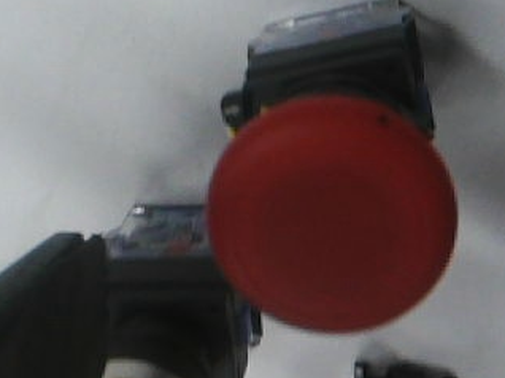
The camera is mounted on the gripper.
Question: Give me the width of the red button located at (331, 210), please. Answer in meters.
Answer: 0.038 meters.

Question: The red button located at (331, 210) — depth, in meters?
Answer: 0.116 meters.

